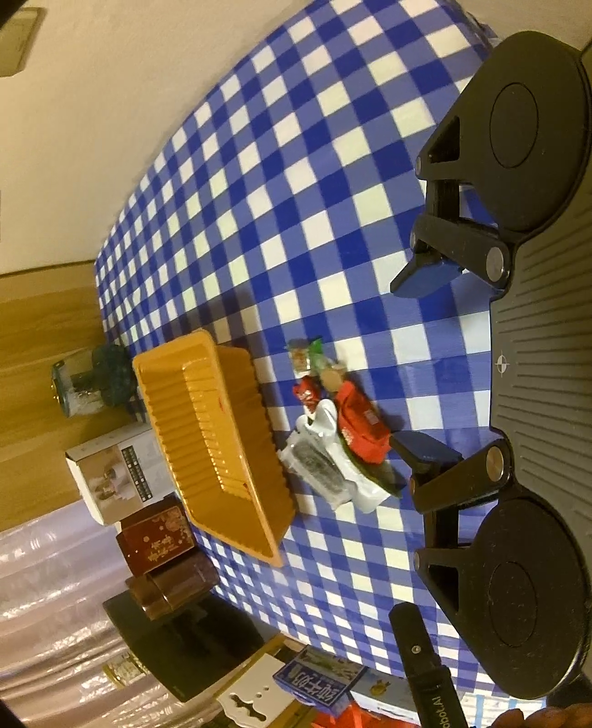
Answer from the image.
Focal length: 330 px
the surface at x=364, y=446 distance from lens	27 cm
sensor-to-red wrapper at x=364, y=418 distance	27 cm
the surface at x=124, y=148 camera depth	36 cm
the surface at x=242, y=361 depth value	35 cm
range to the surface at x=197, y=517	46 cm
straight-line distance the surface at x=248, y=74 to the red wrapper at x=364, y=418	38 cm
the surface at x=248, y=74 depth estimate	27 cm
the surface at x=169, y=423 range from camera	45 cm
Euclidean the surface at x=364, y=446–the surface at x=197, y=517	33 cm
